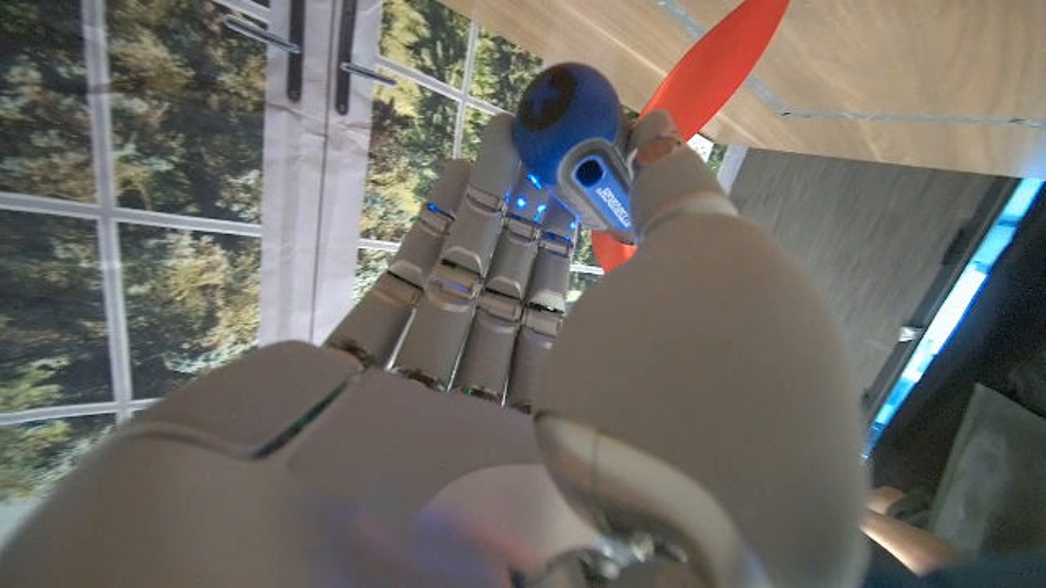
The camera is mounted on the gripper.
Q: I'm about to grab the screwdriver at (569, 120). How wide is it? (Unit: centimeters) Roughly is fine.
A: Roughly 3 cm
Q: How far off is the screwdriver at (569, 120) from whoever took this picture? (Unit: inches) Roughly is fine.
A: Roughly 4 in
